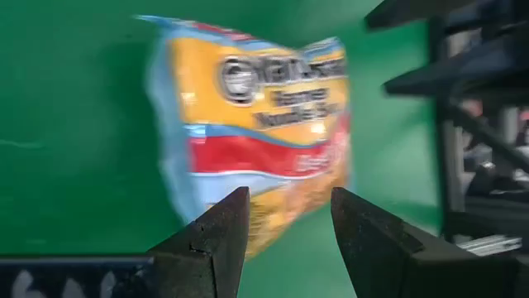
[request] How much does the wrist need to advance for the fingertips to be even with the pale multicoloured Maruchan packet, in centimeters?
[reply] 2.1 cm
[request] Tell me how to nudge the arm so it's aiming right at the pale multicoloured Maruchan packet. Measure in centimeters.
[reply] left 1.8 cm / up 3.8 cm
